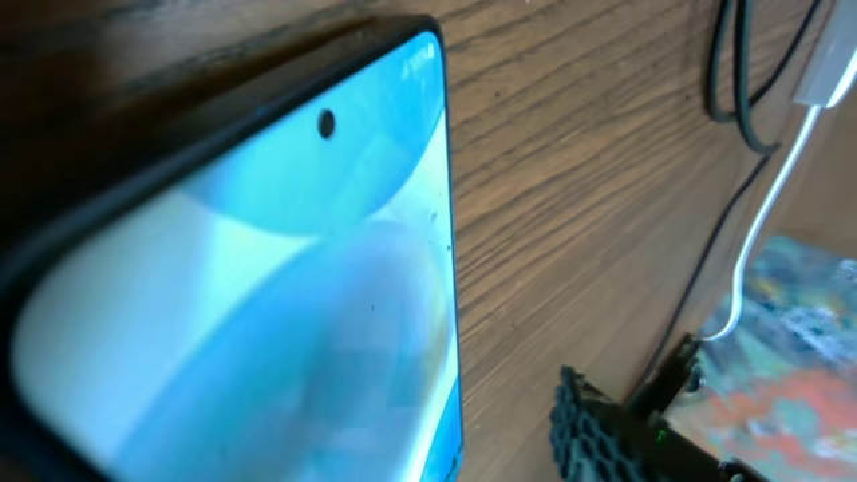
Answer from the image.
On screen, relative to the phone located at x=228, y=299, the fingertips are lower.
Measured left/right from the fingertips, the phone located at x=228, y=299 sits 26 mm left.
